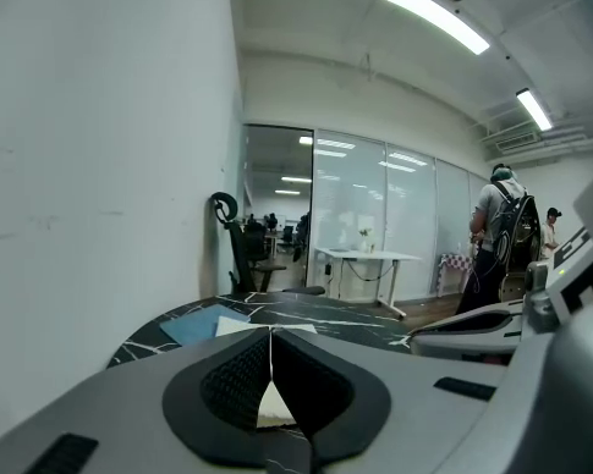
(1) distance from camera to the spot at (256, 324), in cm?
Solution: Depth: 49.1 cm.
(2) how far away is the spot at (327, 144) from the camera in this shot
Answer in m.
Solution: Approximately 2.394 m.
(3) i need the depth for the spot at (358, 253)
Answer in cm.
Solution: It's about 213.6 cm away.
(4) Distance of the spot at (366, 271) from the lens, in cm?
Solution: It's 245.0 cm away.
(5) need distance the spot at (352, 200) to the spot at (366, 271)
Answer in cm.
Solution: 98.2 cm or so.
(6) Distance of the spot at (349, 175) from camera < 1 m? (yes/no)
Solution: No
